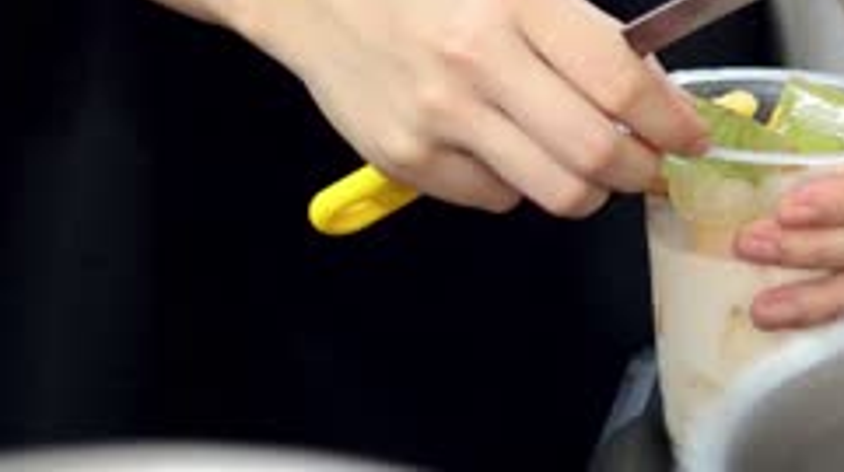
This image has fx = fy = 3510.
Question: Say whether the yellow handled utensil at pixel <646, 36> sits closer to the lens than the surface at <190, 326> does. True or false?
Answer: True.

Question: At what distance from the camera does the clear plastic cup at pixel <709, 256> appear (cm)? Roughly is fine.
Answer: 105 cm.

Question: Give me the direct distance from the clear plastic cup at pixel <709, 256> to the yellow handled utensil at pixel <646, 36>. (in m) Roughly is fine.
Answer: 0.08 m.

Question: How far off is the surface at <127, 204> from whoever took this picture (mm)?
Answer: 1253 mm.

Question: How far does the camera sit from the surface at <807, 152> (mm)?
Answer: 1053 mm.

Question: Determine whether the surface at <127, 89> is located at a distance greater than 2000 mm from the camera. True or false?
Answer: False.

